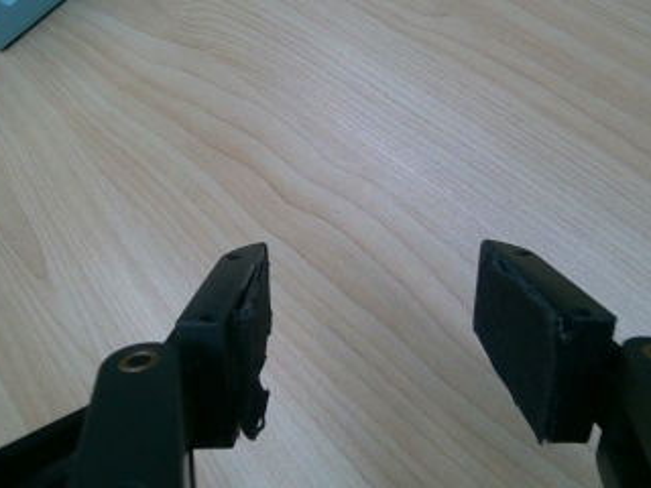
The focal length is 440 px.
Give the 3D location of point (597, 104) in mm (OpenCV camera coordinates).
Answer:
(119, -61, 189)

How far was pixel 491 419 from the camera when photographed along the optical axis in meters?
0.154

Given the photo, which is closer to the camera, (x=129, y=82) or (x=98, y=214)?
(x=98, y=214)

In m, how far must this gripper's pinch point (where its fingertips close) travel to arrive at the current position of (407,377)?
0.070

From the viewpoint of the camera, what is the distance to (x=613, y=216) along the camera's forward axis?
171 mm

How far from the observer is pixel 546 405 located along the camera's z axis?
73mm

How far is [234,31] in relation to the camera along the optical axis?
9.74 inches

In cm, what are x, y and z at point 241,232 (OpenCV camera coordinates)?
(-3.8, -0.5, 20.0)

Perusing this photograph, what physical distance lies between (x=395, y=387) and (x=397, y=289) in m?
0.038

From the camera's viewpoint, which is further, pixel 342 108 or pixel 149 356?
pixel 342 108

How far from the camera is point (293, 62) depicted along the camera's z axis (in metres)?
0.231

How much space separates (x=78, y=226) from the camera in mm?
219

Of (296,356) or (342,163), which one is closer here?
(296,356)

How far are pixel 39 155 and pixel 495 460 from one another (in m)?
0.262

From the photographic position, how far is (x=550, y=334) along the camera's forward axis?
0.231ft

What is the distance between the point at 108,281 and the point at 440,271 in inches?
5.83

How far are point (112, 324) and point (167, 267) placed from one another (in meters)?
0.034

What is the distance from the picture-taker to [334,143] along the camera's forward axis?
20.8 centimetres

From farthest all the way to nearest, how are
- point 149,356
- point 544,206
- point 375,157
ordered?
point 375,157 → point 544,206 → point 149,356

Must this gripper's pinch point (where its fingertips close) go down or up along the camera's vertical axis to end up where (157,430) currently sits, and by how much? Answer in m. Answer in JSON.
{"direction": "down", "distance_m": 0.016}

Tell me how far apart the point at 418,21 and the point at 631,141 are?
0.382 feet

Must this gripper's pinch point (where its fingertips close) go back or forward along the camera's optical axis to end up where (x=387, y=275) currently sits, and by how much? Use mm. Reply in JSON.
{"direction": "forward", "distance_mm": 68}

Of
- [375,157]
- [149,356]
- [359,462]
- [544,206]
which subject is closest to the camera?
[149,356]

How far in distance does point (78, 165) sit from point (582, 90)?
24.9 centimetres

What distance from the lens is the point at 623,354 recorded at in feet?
0.216

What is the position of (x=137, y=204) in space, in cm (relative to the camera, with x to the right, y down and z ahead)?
(-9.1, -1.9, 21.7)

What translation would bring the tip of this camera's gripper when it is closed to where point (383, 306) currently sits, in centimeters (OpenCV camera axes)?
(1.1, 1.8, 6.4)
